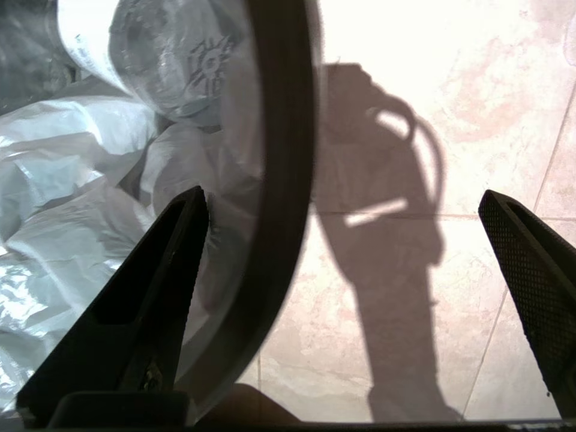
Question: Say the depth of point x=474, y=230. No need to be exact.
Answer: 42 centimetres from the camera.

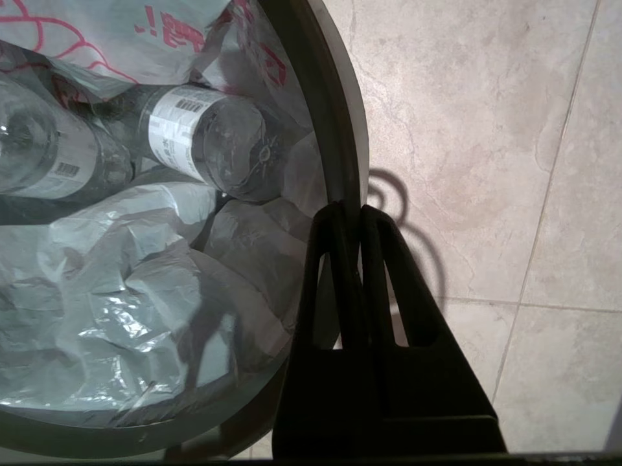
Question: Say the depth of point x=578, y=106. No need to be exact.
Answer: 42 centimetres from the camera.

